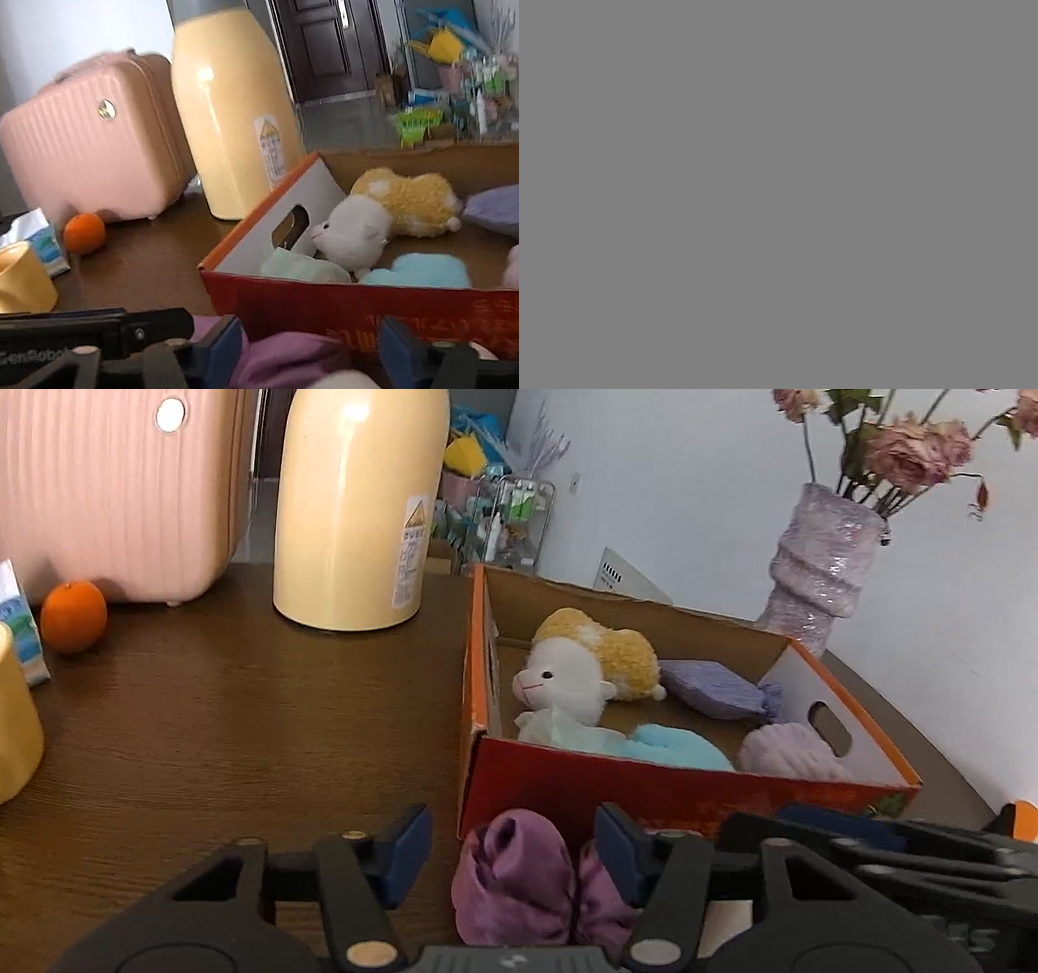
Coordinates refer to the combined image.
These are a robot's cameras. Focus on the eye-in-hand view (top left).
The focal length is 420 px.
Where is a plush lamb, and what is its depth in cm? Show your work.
Location: (365, 224)
Endpoints: (333, 210), (378, 260)
Apparent size = sqrt((378 - 333)^2 + (260 - 210)^2) = 67 px
Actual size ≈ 5.7 cm
Depth = focal length * actual size / apparent size = 420 * 5.7 / 67 = 35.7 cm
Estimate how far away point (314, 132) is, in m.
3.64
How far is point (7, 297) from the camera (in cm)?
35.8
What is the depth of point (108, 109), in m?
0.49
